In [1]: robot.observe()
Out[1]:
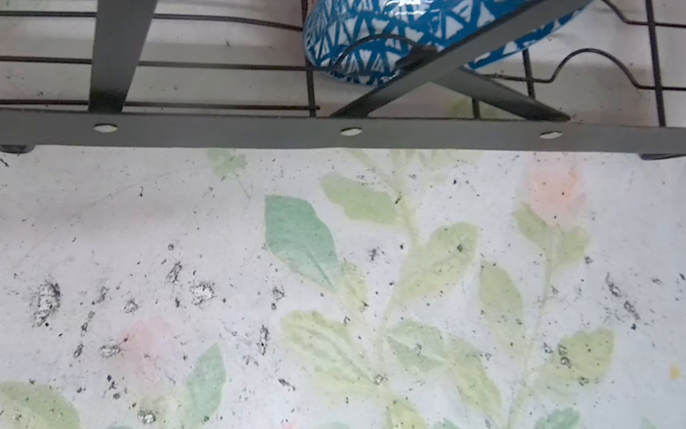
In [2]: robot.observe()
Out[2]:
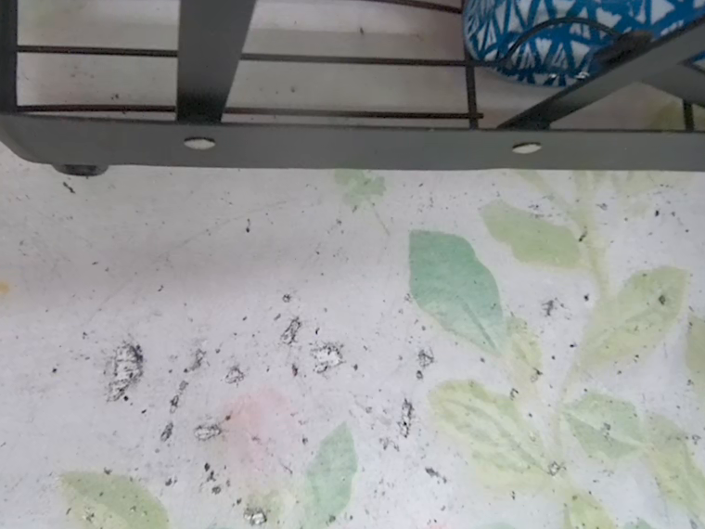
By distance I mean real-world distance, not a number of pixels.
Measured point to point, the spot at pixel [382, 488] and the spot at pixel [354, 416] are 26 millimeters apart.
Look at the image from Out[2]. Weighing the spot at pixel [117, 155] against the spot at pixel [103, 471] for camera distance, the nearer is the spot at pixel [117, 155].
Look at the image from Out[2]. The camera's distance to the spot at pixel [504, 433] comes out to 244 millimeters.
